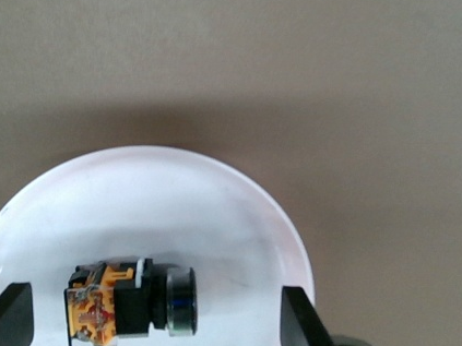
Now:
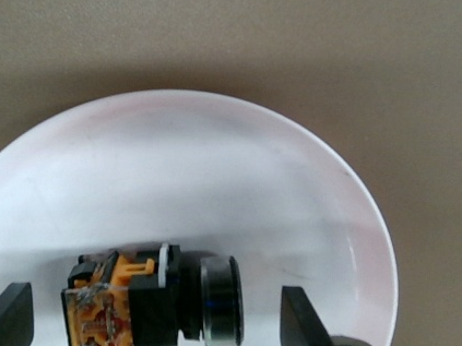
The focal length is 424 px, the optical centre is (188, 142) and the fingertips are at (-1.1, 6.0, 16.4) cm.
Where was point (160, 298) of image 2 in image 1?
[137, 296]
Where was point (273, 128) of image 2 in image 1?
[222, 174]
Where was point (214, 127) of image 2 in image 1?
[180, 171]
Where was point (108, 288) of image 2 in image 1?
[99, 288]
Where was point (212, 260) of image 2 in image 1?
[176, 270]
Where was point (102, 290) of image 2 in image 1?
[94, 290]
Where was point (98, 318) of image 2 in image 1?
[90, 311]
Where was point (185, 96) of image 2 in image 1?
[158, 151]
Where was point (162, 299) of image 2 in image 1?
[138, 297]
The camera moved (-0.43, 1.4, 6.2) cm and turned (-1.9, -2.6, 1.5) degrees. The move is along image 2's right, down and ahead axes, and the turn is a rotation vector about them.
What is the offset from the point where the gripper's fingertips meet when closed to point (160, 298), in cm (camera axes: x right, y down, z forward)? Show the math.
Same point in image 1: (137, 296)
Lens distortion: small
With the camera's turn undone = (137, 296) rotated by (1.9, 2.6, -1.5) degrees = (161, 281)
Shift in y = 281 - 298 = -17 px
Pixels from centre = 281 - 142 = 139 px
Depth = (focal length * move down - pixels from centre * move ahead) / shift = (424 * 1.4 - 139 * 6.2) / (-17) = (593.6 - 861.8) / (-17) = -268.2 / (-17) = 15.8 cm
Right of the camera = (x - centre x) * depth / focal length = (160 - 188) * 15.8 / 424 = -1.0 cm
Down from the camera = (y - centre y) * depth / focal length = (298 - 142) * 15.8 / 424 = 5.8 cm
From the fingertips = (right, down, depth) - fingertips = (-1.0, 5.8, 15.8) - (-1.1, 6.0, 16.4) = (0.1, -0.2, -0.6) cm
Between the fingers? yes
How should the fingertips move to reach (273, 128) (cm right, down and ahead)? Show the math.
Same point in image 1: (222, 174)
Lens distortion: small
With the camera's turn undone = (222, 174) rotated by (1.9, 2.6, -1.5) degrees = (242, 159)
Shift in x = 242 - 273 = -31 px
Pixels from centre = 242 - 188 = 54 px
Depth = (focal length * move right - pixels from centre * move ahead) / shift = (424 * (-0.43) - 54 * 6.2) / (-31) = (-182.32 - 334.8) / (-31) = -517.12 / (-31) = 16.7 cm
Right of the camera = (x - centre x) * depth / focal length = (273 - 188) * 16.7 / 424 = 3.3 cm
Down from the camera = (y - centre y) * depth / focal length = (128 - 142) * 16.7 / 424 = -0.6 cm
From the fingertips = (right, down, depth) - fingertips = (3.3, -0.6, 16.7) - (-1.1, 6.0, 16.4) = (4.4, -6.6, 0.3) cm
Between the fingers? no
